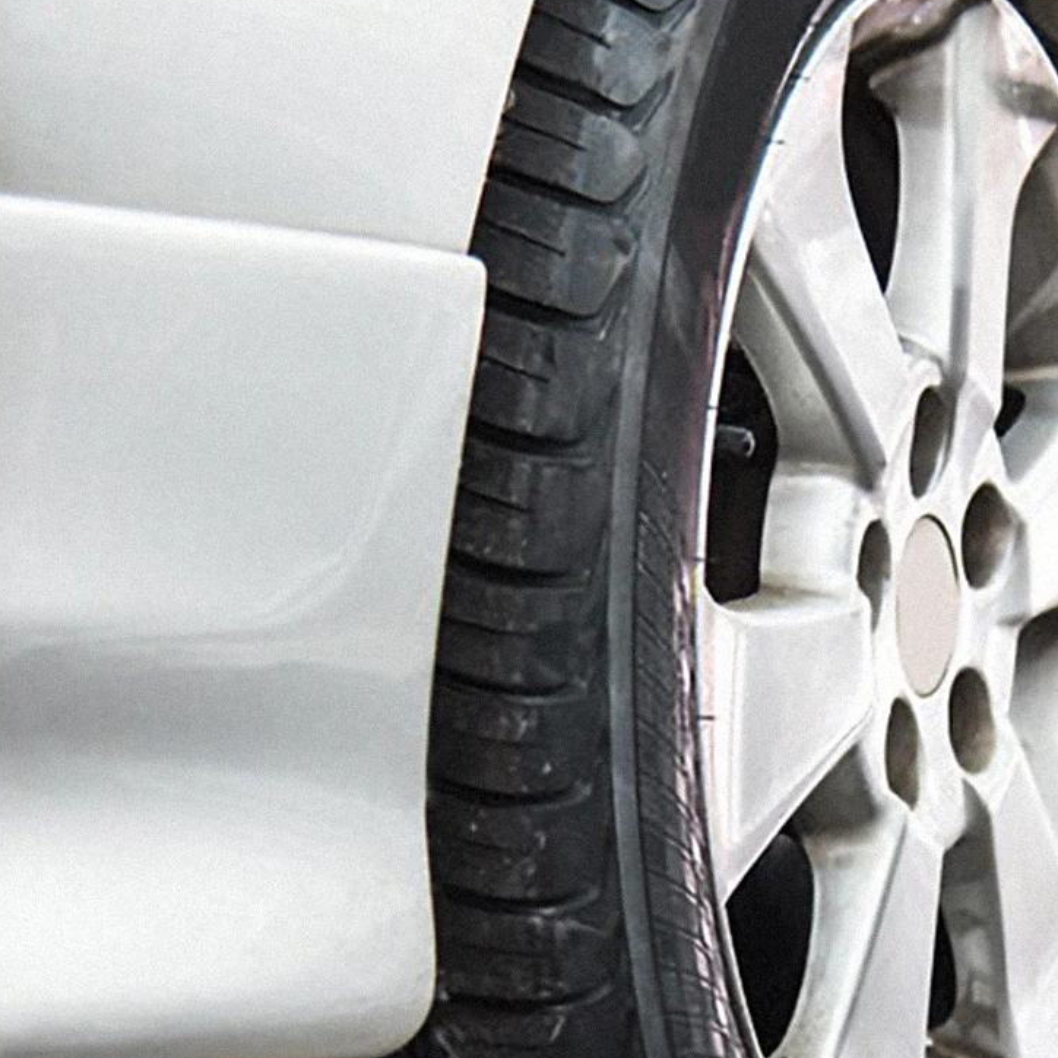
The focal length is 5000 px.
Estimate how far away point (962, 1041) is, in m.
1.85
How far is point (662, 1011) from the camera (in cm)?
153.4
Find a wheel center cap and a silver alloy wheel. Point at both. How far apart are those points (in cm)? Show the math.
Wheel center cap: at (927, 607), depth ~ 175.7 cm
Silver alloy wheel: at (924, 579), depth ~ 175.1 cm
Difference across the image ~ 1.0 cm
Depth difference = 175.7 - 175.1 = 0.6 cm
Distance = sqrt(difference across the image**2 + depth difference**2) = sqrt(1.0**2 + 0.6**2) = 1.2 cm
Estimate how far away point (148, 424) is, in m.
1.39
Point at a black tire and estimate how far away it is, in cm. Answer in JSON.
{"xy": [564, 750], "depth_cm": 149.9}
